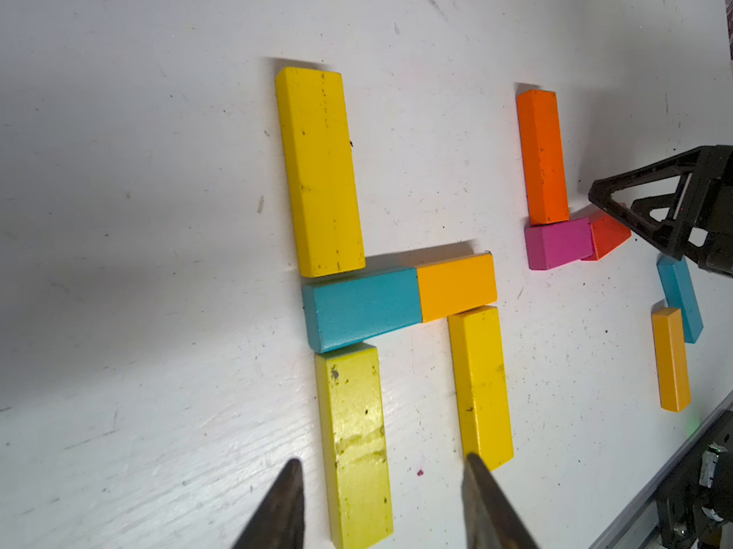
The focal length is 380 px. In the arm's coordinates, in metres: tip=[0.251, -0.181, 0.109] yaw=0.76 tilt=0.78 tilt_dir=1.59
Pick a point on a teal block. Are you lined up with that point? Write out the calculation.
Teal block: pixel (357, 308)
Spot straight below the gripper: (263, 387)
Error right in the image ~ 0.040 m
Error up in the image ~ 0.032 m
Image right, in the arm's axes = (cos(yaw), sin(yaw)) = (cos(0.76), sin(0.76)) = (0.725, 0.689)
Image up, in the arm's axes = (-sin(yaw), cos(yaw)) = (-0.689, 0.725)
Move = error right * image right + error up * image up = 0.040 * (0.725, 0.689) + 0.032 * (-0.689, 0.725) = (0.007, 0.051) m
Goal = tip + move = (0.251, -0.181) + (0.007, 0.051) = (0.258, -0.130) m
Length of the move = sqrt(0.007**2 + 0.051**2) = 0.051 m
Lined up (within 0.02 m)? 0.051 >= 0.02, so no
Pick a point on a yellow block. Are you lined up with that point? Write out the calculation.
Yellow block: pixel (308, 90)
Spot straight below the gripper: (263, 387)
Error right in the image ~ 0.013 m
Error up in the image ~ 0.127 m
Image right, in the arm's axes = (cos(yaw), sin(yaw)) = (cos(0.76), sin(0.76)) = (0.725, 0.689)
Image up, in the arm's axes = (-sin(yaw), cos(yaw)) = (-0.689, 0.725)
Move = error right * image right + error up * image up = 0.013 * (0.725, 0.689) + 0.127 * (-0.689, 0.725) = (-0.078, 0.101) m
Goal = tip + move = (0.251, -0.181) + (-0.078, 0.101) = (0.173, -0.080) m
Length of the move = sqrt((-0.078)**2 + 0.101**2) = 0.128 m
Lined up (within 0.02 m)? 0.128 >= 0.02, so no
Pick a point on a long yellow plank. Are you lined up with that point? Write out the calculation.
Long yellow plank: pixel (475, 327)
Spot straight below the gripper: (263, 387)
Error right in the image ~ 0.120 m
Error up in the image ~ 0.019 m
Image right, in the arm's axes = (cos(yaw), sin(yaw)) = (cos(0.76), sin(0.76)) = (0.725, 0.689)
Image up, in the arm's axes = (-sin(yaw), cos(yaw)) = (-0.689, 0.725)
Move = error right * image right + error up * image up = 0.120 * (0.725, 0.689) + 0.019 * (-0.689, 0.725) = (0.074, 0.096) m
Goal = tip + move = (0.251, -0.181) + (0.074, 0.096) = (0.325, -0.085) m
Length of the move = sqrt(0.074**2 + 0.096**2) = 0.121 m
Lined up (within 0.02 m)? 0.121 >= 0.02, so no
